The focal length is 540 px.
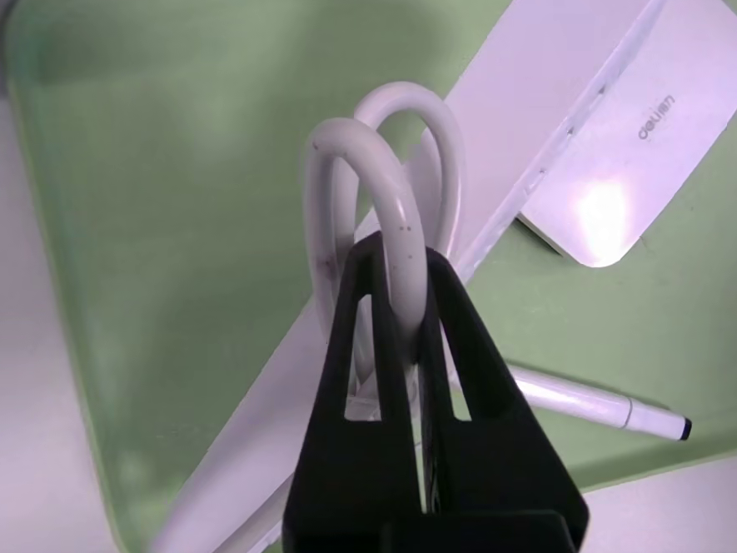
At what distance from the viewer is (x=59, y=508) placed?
0.238 m

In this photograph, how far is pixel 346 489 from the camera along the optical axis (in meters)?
0.082

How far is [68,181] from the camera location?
22.7 cm

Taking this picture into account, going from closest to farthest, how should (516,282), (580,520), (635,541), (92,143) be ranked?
(580,520) < (92,143) < (516,282) < (635,541)

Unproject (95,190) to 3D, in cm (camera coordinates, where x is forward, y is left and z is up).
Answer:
(22.9, 11.9, 3.7)

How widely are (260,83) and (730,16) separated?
0.209 meters

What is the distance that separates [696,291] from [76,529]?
1.054 feet

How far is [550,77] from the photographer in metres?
0.173

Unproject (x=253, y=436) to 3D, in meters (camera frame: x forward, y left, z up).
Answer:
(0.187, 0.040, -0.056)

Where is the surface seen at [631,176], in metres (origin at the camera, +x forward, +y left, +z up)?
(0.232, -0.113, 0.043)

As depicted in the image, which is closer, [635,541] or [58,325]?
[58,325]

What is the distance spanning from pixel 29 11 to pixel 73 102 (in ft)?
0.125

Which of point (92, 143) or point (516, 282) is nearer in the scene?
point (92, 143)

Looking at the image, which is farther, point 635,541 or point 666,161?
point 635,541

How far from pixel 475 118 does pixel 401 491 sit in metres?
0.129

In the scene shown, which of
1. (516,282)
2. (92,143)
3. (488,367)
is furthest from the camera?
(516,282)

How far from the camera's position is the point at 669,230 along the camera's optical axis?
0.890 feet

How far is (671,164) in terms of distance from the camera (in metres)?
0.235

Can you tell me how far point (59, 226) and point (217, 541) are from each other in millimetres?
146

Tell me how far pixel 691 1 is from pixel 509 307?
0.510 ft

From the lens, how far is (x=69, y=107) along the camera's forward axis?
0.224 meters

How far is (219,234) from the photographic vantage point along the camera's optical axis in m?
0.238

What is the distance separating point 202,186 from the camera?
0.772 ft
